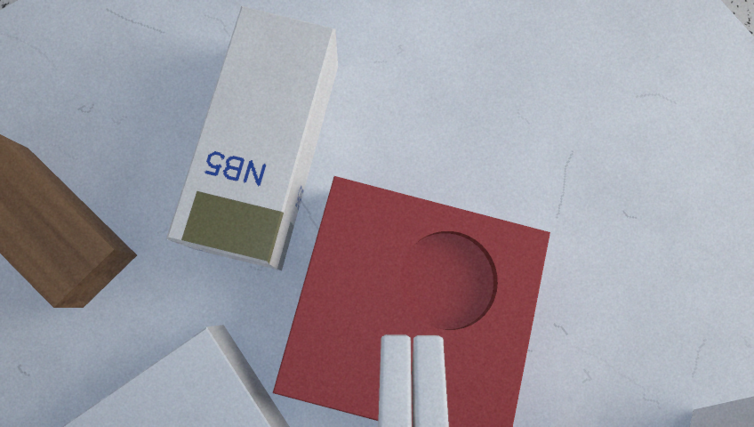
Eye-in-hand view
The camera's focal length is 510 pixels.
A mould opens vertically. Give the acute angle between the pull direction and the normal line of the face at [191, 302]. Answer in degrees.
0
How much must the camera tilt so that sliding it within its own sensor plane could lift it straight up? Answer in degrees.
79
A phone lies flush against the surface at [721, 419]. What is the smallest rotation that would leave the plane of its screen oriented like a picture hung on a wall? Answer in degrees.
0
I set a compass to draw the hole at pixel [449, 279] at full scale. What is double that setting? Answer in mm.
33
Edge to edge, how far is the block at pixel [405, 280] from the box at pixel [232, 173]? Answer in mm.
11
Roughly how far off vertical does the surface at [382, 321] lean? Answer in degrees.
90
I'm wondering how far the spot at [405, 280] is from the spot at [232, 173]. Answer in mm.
69
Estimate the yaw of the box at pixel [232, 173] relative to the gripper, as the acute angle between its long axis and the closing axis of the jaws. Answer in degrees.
77
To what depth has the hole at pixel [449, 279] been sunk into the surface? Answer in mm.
5
